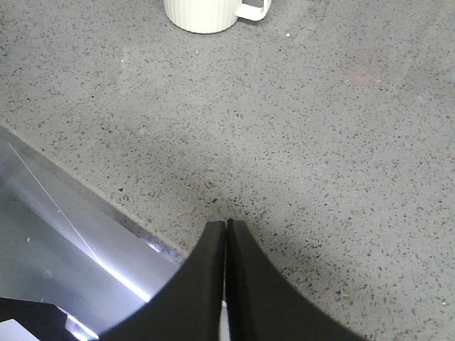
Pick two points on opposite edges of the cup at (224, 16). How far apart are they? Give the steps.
Actual size: about 9.0 cm
Edges: (168, 16), (264, 16)
Size in the image = 264 - 168 = 96 px
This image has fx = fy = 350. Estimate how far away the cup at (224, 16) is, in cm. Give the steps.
Distance from the camera = focal length * actual size / size in the image = 350 * 9.0 / 96 = 32.8 cm
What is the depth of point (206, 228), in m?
0.106
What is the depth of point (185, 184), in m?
0.247
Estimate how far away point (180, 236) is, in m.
0.227
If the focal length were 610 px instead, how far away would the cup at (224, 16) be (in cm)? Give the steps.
Distance from the camera = focal length * actual size / size in the image = 610 * 9.0 / 96 = 57.2 cm
